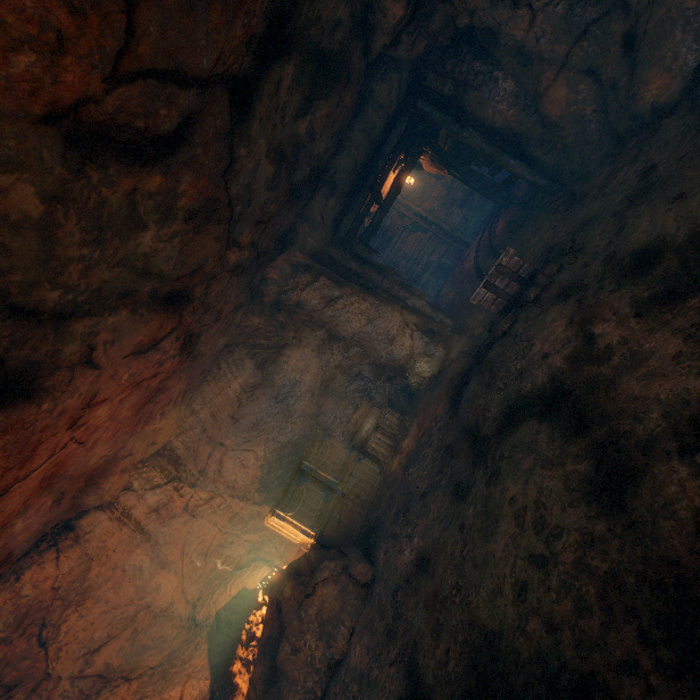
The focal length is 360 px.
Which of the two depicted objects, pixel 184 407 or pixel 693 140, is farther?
pixel 184 407

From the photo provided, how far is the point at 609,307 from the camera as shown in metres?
3.99

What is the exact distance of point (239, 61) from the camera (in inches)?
141

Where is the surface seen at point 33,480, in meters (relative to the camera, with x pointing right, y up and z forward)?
(-4.28, -1.76, 4.88)

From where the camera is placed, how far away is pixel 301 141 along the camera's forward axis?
649 cm

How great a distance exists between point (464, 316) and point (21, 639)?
36.9 ft

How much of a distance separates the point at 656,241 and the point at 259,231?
5935 millimetres

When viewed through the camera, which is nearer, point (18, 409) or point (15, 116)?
point (15, 116)

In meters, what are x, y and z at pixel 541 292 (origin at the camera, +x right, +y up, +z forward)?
(3.05, 0.91, 5.83)

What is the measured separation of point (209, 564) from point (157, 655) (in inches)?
75.3

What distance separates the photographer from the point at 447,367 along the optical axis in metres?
8.44

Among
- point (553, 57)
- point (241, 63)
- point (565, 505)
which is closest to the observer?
point (565, 505)

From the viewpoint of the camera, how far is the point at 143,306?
5.02 metres

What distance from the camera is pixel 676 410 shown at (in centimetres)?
270

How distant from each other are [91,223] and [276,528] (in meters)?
7.12

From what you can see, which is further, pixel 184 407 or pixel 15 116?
pixel 184 407

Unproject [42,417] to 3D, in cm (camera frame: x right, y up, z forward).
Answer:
(-356, -79, 418)

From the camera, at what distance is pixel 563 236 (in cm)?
668

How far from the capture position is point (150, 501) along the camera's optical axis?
841 centimetres

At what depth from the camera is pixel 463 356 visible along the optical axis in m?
7.86

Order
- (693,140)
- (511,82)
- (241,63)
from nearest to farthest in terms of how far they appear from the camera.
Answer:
(241,63) < (693,140) < (511,82)

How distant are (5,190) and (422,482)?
616 cm

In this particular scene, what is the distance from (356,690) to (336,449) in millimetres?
4272
